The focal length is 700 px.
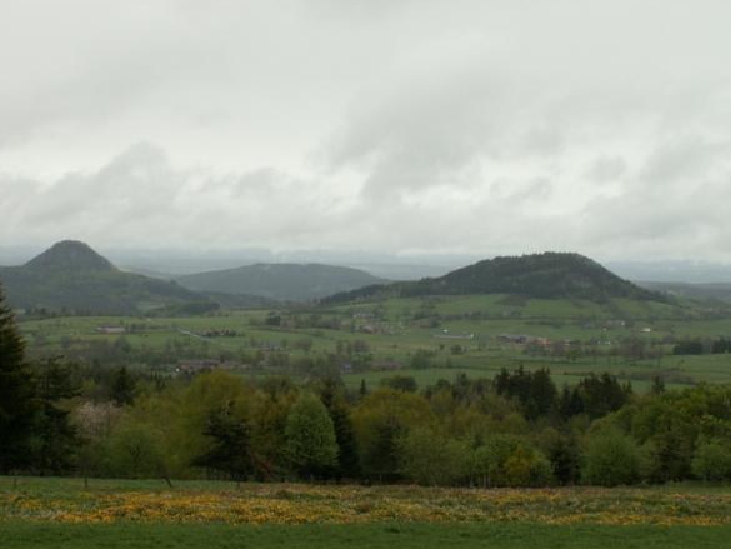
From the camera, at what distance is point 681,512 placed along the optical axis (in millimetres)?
28005

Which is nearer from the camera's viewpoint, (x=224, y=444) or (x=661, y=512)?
(x=661, y=512)

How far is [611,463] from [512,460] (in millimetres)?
8221

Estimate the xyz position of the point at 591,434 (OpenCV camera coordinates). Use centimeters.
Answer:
(2356, 1668, 7309)

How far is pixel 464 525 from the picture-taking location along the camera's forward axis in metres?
23.5

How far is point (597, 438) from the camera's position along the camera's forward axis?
200 ft

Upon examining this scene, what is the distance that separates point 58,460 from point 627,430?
6044cm

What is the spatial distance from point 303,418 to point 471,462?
1583 cm

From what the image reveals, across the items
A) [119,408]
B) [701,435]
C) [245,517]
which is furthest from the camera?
[119,408]

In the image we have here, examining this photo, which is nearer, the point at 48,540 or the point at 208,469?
the point at 48,540

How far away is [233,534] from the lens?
67.0 ft

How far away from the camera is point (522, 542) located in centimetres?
2126

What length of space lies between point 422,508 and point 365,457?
1556 inches

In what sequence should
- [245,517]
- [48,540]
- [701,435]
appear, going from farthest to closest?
1. [701,435]
2. [245,517]
3. [48,540]

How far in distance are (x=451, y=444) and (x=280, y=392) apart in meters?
23.7

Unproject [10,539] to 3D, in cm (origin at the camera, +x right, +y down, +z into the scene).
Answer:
(-946, 707, 1880)

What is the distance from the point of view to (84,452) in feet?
180

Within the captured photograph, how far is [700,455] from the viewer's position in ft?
186

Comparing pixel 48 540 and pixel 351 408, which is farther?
pixel 351 408

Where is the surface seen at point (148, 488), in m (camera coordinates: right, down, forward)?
(-10.01, 9.85, 32.43)

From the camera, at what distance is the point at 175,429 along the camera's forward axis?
6372cm

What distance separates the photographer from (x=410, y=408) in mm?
76580

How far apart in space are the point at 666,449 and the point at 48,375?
169 ft
